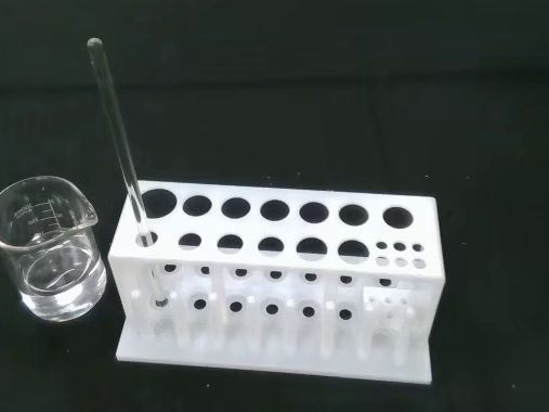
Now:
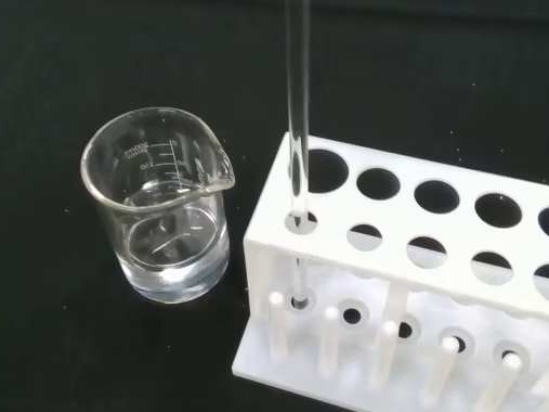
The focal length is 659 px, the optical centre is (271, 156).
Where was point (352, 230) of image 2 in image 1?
[181, 238]
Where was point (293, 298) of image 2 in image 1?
[157, 300]
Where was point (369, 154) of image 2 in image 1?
[190, 187]
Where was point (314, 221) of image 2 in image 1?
[155, 237]
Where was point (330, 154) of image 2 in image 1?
[164, 191]
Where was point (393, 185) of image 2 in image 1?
[207, 205]
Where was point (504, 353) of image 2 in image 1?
[304, 308]
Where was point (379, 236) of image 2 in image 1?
[199, 239]
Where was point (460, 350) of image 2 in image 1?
[274, 312]
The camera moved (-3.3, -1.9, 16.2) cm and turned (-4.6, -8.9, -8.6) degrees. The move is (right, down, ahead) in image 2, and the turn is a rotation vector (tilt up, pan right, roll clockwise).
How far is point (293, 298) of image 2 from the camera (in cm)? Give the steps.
In image 1: (157, 300)
Lens distortion: small
Corrected for the turn = (157, 300) rotated by (4.6, 8.9, 8.6) degrees = (245, 233)
Disparity in y = 233 - 298 = -65 px
Pixels from centre = 233 - 156 = 77 px
Depth = (focal length * move down - pixels from centre * move ahead) / disparity = (659 * (-1.9) - 77 * 16.2) / (-65) = (-1252.1 - 1247.4) / (-65) = -2499.5 / (-65) = 38.5 cm
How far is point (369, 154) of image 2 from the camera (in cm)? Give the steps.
In image 1: (190, 187)
Lens distortion: small
Corrected for the turn = (190, 187) rotated by (4.6, 8.9, 8.6) degrees = (293, 129)
Disparity in x = 293 - 369 = -76 px
Pixels from centre = 293 - 271 = 22 px
Depth = (focal length * move right - pixels from centre * move ahead) / disparity = (659 * (-3.3) - 22 * 16.2) / (-76) = (-2174.7 - 356.4) / (-76) = -2531.1 / (-76) = 33.3 cm
